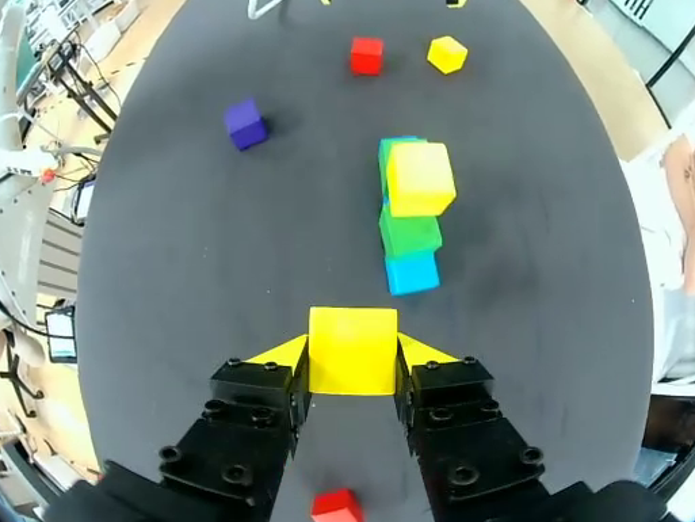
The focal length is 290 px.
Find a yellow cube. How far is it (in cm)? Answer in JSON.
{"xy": [422, 186], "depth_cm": 13.8}
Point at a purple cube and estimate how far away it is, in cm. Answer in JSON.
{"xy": [243, 121], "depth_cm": 21.8}
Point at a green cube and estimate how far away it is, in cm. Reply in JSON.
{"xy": [405, 236], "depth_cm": 16.0}
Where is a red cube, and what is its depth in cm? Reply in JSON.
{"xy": [367, 50], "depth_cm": 25.0}
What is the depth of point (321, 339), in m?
0.10
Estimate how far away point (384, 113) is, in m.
0.26
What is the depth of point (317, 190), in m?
0.23
